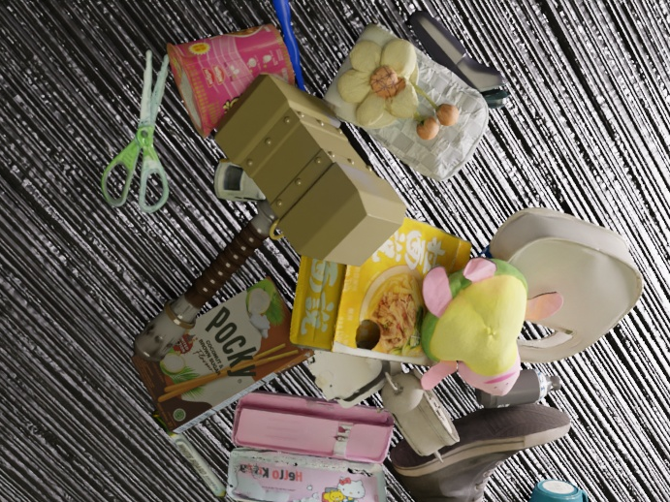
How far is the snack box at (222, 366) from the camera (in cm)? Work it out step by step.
Edges: (150, 397), (290, 315)
Real span across the view ≈ 18.8 cm
Span in pixels = √((290 − 150)² + (397 − 315)²) = 162 px
Focal length ≈ 890 px
Depth = focal length × real span ÷ span in pixels = 890 × 18.8 ÷ 162 = 103.3 cm
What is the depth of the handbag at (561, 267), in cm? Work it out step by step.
Edges: (529, 208), (571, 356)
Real span across the view ≈ 19.0 cm
Span in pixels = √((571 − 529)² + (356 − 208)²) = 154 px
Depth = focal length × real span ÷ span in pixels = 890 × 19.0 ÷ 154 = 109.8 cm
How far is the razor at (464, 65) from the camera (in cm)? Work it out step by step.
Edges: (409, 17), (505, 99)
Real span across the view ≈ 14.0 cm
Span in pixels = √((505 − 409)² + (99 − 17)²) = 126 px
Depth = focal length × real span ÷ span in pixels = 890 × 14.0 ÷ 126 = 98.9 cm
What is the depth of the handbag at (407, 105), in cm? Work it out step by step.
Edges: (343, 62), (473, 152)
Real span across the view ≈ 16.8 cm
Span in pixels = √((473 − 343)² + (152 − 62)²) = 158 px
Depth = focal length × real span ÷ span in pixels = 890 × 16.8 ÷ 158 = 94.6 cm
